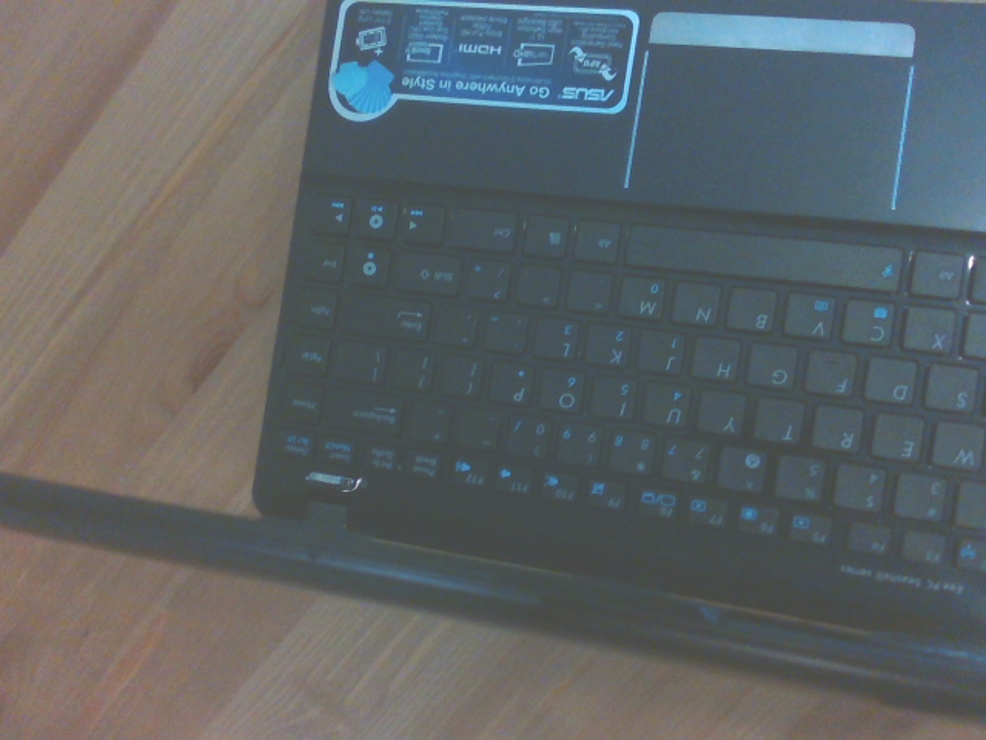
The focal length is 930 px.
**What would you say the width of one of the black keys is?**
1.4 cm

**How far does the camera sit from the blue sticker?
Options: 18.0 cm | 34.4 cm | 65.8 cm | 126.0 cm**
34.4 cm

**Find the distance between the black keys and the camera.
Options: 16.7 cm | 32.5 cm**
32.5 cm

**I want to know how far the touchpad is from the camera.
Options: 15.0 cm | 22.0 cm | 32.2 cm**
32.2 cm

